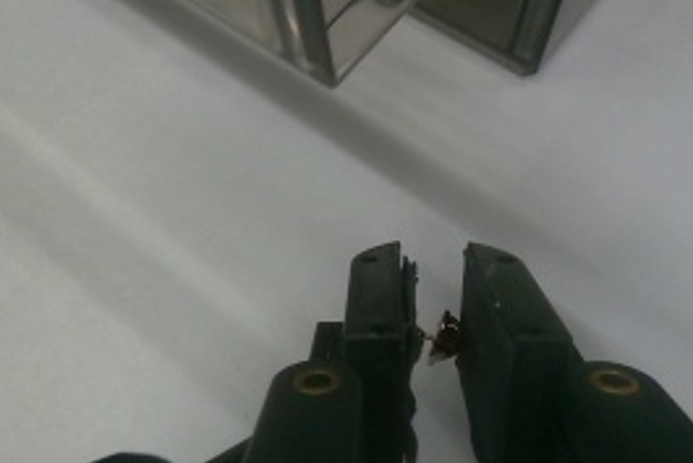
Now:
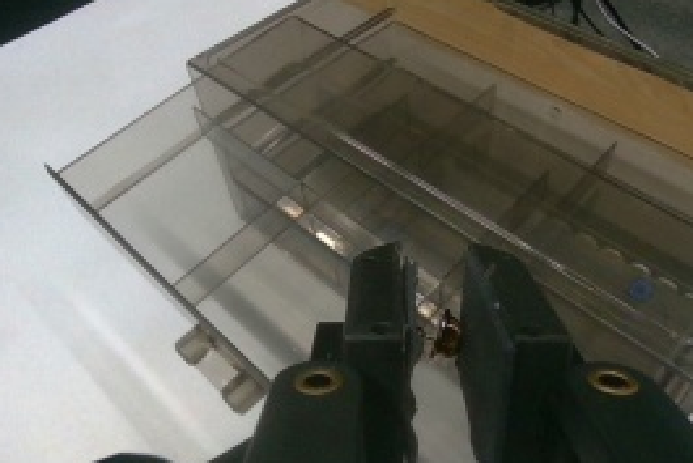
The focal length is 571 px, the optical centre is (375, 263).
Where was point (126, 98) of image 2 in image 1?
out of view
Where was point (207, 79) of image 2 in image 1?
out of view
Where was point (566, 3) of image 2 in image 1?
out of view
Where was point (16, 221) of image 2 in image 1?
out of view
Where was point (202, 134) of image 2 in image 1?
out of view
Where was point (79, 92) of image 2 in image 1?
out of view
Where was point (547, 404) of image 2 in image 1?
on the gripper
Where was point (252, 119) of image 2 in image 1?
out of view
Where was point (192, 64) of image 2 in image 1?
out of view
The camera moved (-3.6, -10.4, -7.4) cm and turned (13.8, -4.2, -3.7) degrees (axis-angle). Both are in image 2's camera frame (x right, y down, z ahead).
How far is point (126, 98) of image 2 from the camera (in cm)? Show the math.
In image 1: out of view, so can't triangulate
Depth by eye ≈ 40.7 cm
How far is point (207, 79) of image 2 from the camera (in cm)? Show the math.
In image 1: out of view, so can't triangulate
Depth by eye ≈ 24.4 cm
